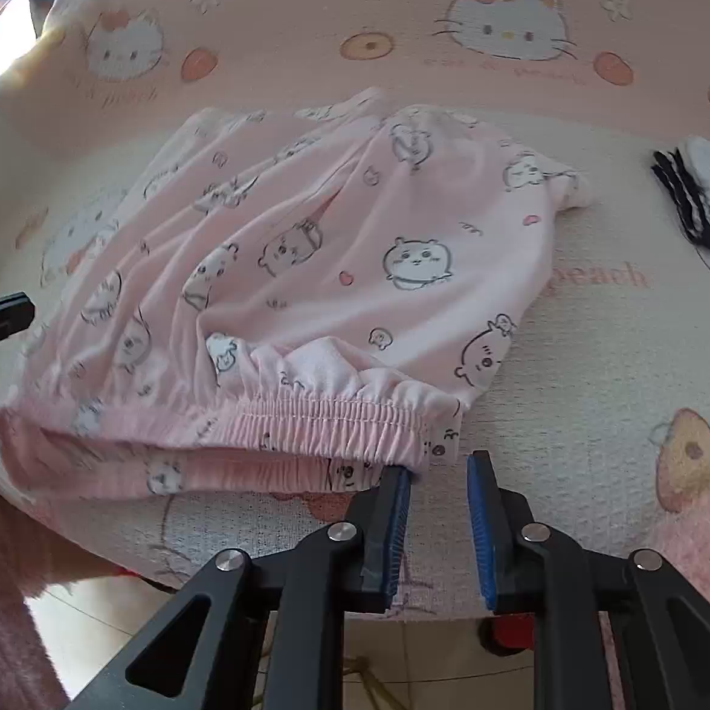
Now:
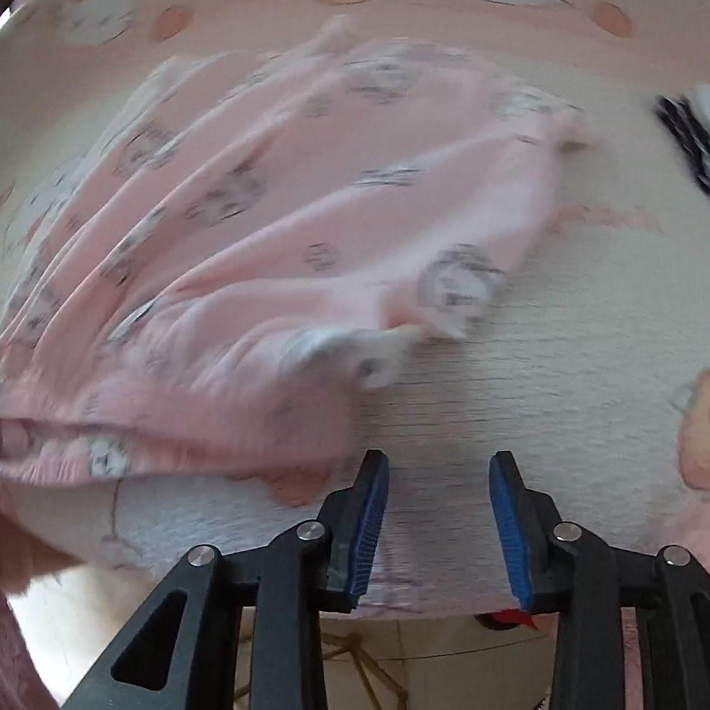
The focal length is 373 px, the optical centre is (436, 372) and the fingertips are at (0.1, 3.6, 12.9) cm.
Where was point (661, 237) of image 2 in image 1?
[648, 291]
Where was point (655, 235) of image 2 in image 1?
[642, 289]
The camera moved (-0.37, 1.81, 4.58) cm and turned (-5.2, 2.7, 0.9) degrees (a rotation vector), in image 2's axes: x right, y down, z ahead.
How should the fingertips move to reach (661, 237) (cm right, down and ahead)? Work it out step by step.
In image 1: (648, 291)
Lens distortion: too large to triangulate
Estimated depth ≈ 18.0 cm
Right of the camera ≈ 13.3 cm
Down from the camera ≈ -8.0 cm
Offset = (right, down, depth) - fingertips = (13.3, -8.0, 18.0) - (0.1, 3.6, 12.9) = (13.2, -11.6, 5.1) cm
Between the fingers? no
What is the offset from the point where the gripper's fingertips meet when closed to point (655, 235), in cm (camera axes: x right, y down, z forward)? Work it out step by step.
In image 1: (642, 289)
Lens distortion: too large to triangulate
Estimated depth ≈ 18.0 cm
Right of the camera ≈ 12.8 cm
Down from the camera ≈ -8.0 cm
Offset = (right, down, depth) - fingertips = (12.8, -8.0, 18.0) - (0.1, 3.6, 12.9) = (12.7, -11.6, 5.1) cm
Between the fingers? no
